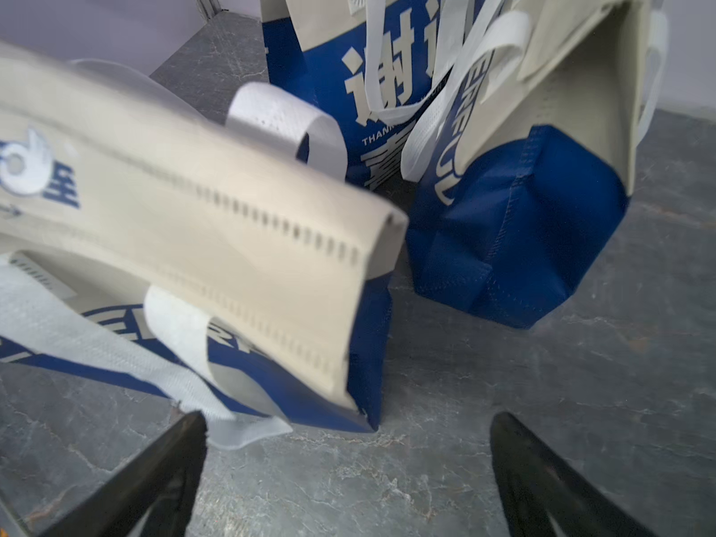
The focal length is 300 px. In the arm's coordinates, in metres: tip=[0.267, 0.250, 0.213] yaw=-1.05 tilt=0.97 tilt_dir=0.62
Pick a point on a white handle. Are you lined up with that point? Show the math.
White handle: pixel (7, 295)
Where the gripper would land, going straight down: (375, 437)
Error right in the picture: about -0.097 m
Error up in the picture: about 0.032 m
Picture right, in the arm's axes = (cos(yaw), sin(yaw)) = (cos(-1.05), sin(-1.05)) = (0.498, -0.867)
Picture up, in the arm's axes = (-sin(yaw), cos(yaw)) = (0.867, 0.498)
Move = error right * picture right + error up * picture up = -0.097 * (0.498, -0.867) + 0.032 * (0.867, 0.498) = (-0.021, 0.100) m
Goal = tip + move = (0.267, 0.250) + (-0.021, 0.100) = (0.246, 0.350) m
Distance to move = sqrt((-0.021)^2 + 0.100^2) = 0.102 m
Lined up (within 0.02 m)? 0.102 >= 0.02, so no
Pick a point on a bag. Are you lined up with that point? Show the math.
Bag: pixel (520, 150)
Where the gripper would land, going straight down: (375, 437)
Error right in the picture: about 0.095 m
Error up in the picture: about 0.136 m
Picture right, in the arm's axes = (cos(yaw), sin(yaw)) = (cos(-1.05), sin(-1.05)) = (0.498, -0.867)
Picture up, in the arm's axes = (-sin(yaw), cos(yaw)) = (0.867, 0.498)
Move = error right * picture right + error up * picture up = 0.095 * (0.498, -0.867) + 0.136 * (0.867, 0.498) = (0.165, -0.015) m
Goal = tip + move = (0.267, 0.250) + (0.165, -0.015) = (0.432, 0.235) m
Distance to move = sqrt(0.165^2 + (-0.015)^2) = 0.166 m
Lined up (within 0.02 m)? 0.166 >= 0.02, so no
